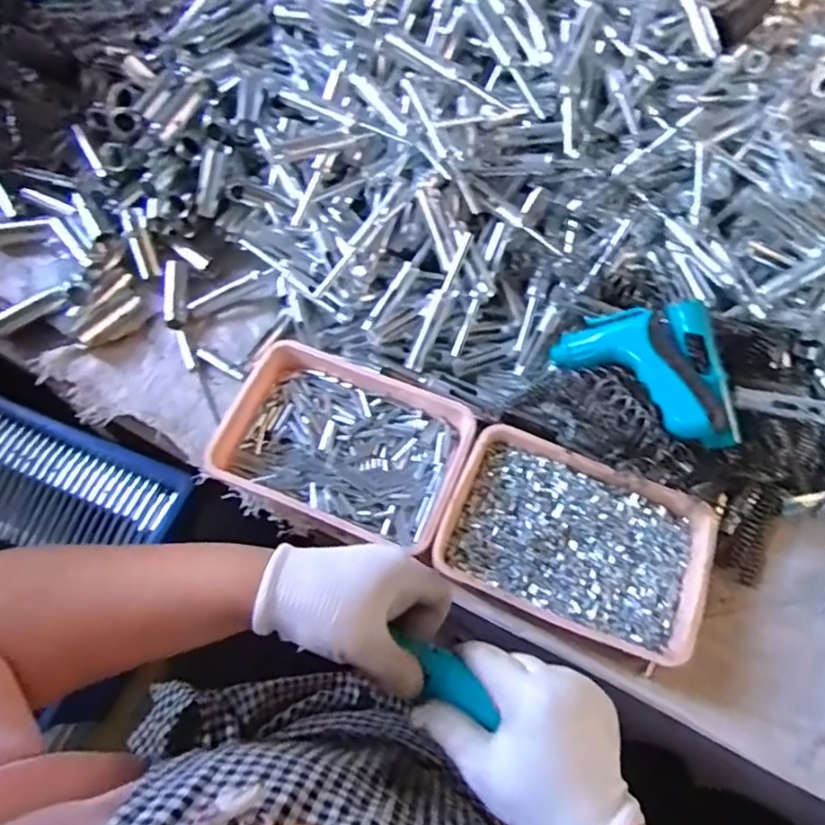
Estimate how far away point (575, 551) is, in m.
0.473
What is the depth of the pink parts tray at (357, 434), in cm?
52.4
